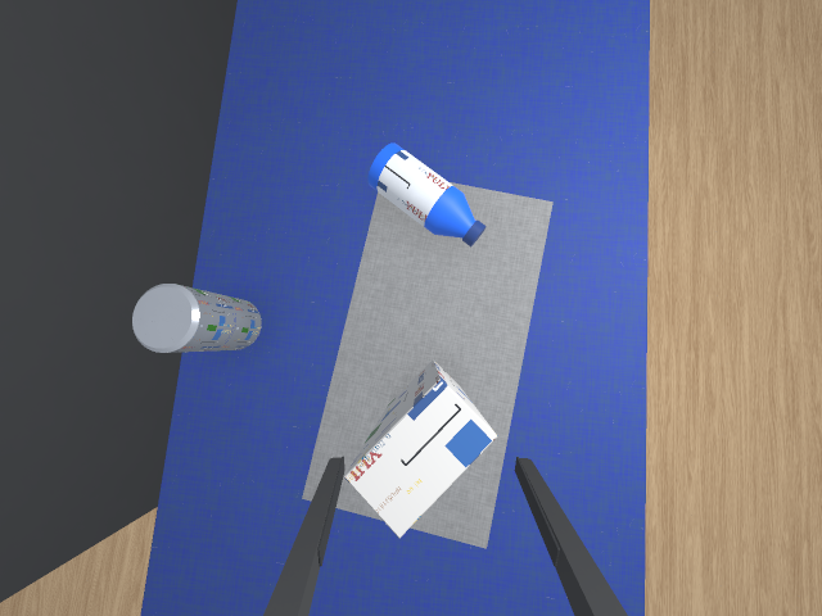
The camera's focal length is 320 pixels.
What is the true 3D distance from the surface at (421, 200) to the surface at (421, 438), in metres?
0.269

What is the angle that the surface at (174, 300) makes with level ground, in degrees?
0

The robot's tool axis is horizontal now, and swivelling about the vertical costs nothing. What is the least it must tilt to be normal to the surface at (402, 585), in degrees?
90

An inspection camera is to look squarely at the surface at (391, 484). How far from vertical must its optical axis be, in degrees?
0

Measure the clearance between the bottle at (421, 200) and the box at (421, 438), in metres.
0.143

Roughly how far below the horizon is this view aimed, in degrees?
83

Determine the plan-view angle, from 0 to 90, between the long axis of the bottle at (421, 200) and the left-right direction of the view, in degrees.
39

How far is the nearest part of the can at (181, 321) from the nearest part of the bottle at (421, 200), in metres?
0.213

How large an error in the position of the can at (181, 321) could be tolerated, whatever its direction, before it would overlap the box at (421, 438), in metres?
0.189

